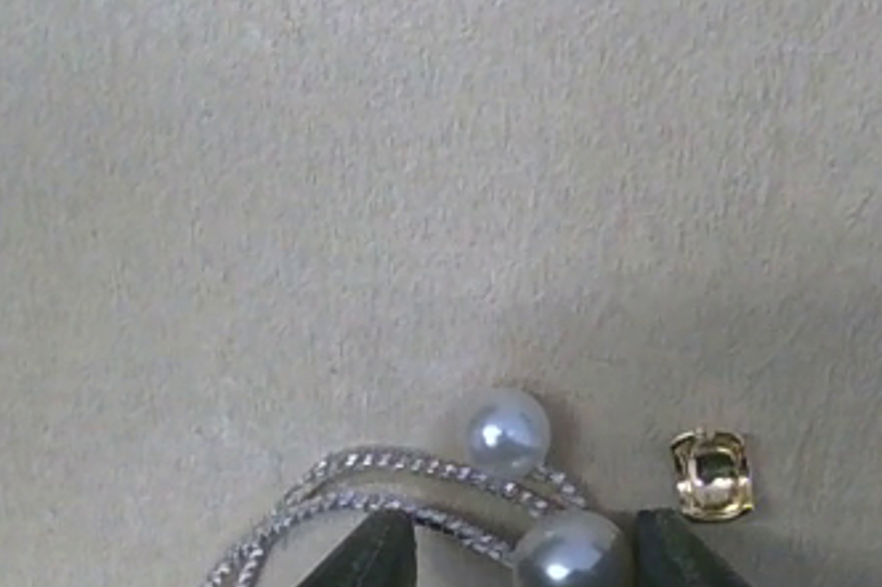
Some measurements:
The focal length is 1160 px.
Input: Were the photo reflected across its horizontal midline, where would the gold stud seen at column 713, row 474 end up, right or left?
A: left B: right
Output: B: right
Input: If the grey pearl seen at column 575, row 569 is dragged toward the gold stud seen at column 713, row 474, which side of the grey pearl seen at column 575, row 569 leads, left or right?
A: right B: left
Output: A: right
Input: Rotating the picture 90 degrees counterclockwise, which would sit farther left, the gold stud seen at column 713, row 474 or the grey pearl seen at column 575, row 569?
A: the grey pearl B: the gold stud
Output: B: the gold stud
